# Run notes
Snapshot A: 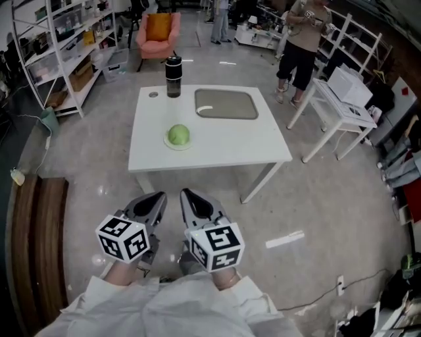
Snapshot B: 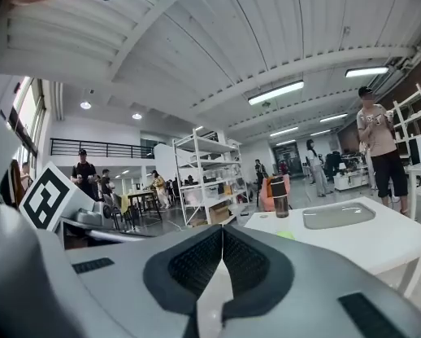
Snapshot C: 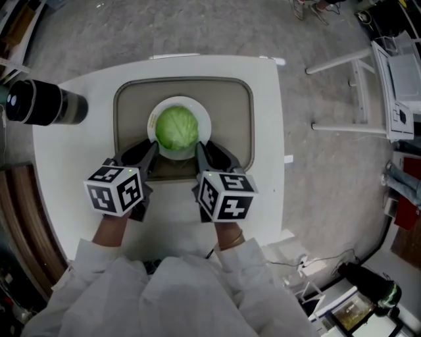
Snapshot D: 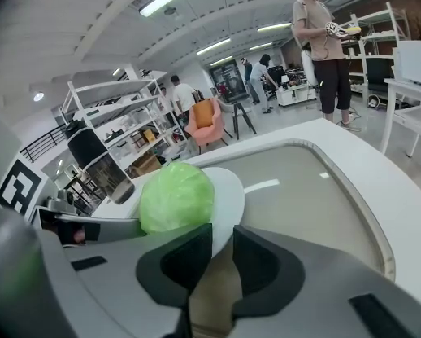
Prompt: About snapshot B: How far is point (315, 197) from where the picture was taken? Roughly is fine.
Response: 9 ft

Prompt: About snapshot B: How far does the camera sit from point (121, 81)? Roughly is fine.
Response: 5 ft

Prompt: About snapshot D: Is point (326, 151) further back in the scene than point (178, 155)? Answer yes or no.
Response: no

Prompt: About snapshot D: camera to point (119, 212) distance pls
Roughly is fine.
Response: 1 ft

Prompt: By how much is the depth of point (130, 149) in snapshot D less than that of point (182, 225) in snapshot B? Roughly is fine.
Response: 2 ft

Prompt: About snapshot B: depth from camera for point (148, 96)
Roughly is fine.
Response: 7 ft

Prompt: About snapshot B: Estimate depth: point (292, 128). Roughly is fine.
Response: 14 ft

